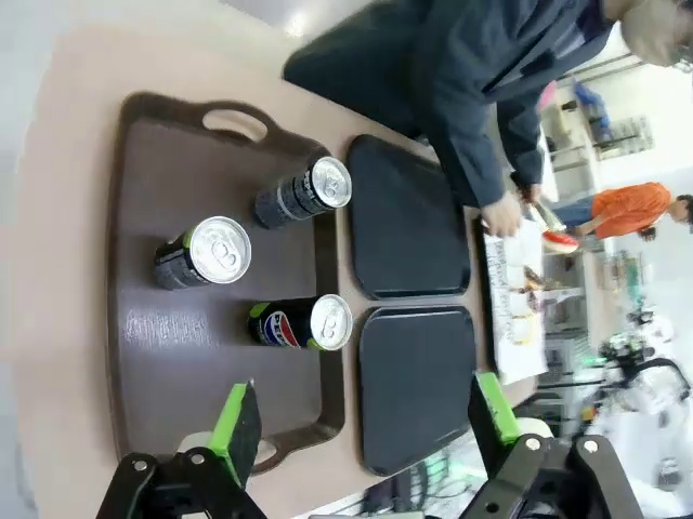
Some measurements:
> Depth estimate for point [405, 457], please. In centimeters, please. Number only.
58.2
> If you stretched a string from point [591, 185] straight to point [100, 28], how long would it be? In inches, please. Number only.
118.9
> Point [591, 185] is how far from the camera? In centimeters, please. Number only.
247.3
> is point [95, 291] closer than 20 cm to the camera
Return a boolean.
False
